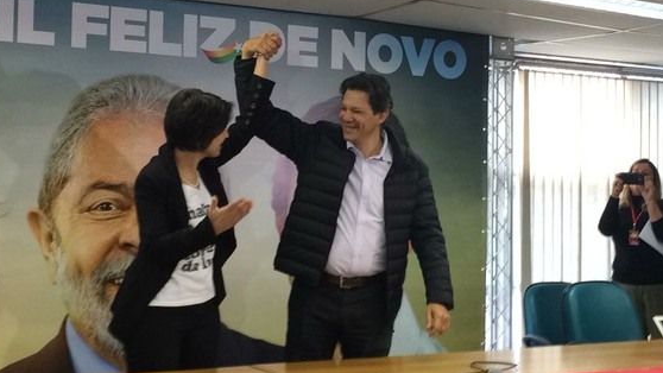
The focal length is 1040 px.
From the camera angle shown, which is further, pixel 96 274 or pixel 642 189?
pixel 642 189

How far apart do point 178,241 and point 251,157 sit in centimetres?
135

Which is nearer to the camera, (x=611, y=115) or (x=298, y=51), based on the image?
(x=298, y=51)

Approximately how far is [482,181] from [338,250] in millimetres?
2213

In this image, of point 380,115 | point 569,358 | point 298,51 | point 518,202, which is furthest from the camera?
point 518,202

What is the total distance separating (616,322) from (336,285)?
59.0 inches

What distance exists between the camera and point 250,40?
5708 millimetres

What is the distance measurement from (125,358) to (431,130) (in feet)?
7.71

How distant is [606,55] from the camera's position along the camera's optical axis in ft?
24.8

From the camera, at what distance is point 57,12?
538cm

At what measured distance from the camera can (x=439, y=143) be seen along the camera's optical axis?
21.3 feet

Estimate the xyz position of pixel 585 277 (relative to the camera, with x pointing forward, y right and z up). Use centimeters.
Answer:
(789, 191, -68)

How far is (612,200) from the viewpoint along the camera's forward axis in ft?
22.5

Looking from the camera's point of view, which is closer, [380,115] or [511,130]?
[380,115]

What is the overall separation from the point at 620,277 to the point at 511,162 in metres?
1.03

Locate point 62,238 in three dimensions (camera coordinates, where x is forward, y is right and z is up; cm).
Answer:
(543, -140, -27)

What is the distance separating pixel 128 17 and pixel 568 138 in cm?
367

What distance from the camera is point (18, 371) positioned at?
17.5 feet

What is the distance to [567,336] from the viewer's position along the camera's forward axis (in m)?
5.24

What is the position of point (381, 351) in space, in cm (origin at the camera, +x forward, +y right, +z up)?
(472, 23, -74)

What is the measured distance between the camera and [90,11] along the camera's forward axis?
5.46 metres

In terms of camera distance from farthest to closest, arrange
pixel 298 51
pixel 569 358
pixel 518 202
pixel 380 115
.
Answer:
pixel 518 202, pixel 298 51, pixel 380 115, pixel 569 358

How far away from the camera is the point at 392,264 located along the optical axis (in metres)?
4.66
